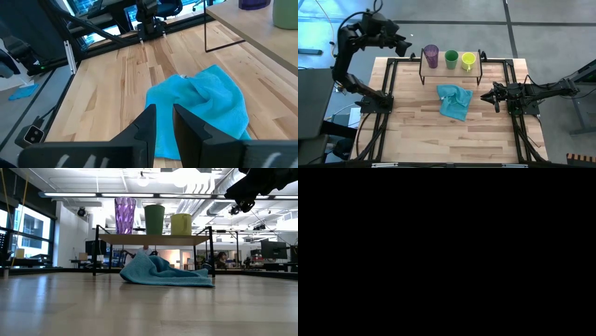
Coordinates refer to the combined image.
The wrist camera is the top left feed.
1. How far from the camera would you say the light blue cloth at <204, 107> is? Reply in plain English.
From the lens, the light blue cloth at <204, 107> is about 31.6 cm away.
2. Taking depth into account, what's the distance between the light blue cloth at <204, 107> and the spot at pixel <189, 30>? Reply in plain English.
The vector from the light blue cloth at <204, 107> to the spot at pixel <189, 30> has a length of 45.2 cm.
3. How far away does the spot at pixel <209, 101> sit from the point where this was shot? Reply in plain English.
The distance between the lens and the spot at pixel <209, 101> is 31.6 cm.
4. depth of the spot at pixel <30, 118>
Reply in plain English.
From the lens, the spot at pixel <30, 118> is about 181.5 cm away.
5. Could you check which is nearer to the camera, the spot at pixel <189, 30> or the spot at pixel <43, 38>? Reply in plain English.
Weighing the spot at pixel <189, 30> against the spot at pixel <43, 38> for camera distance, the nearer is the spot at pixel <189, 30>.
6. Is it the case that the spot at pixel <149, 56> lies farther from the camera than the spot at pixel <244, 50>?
Yes.
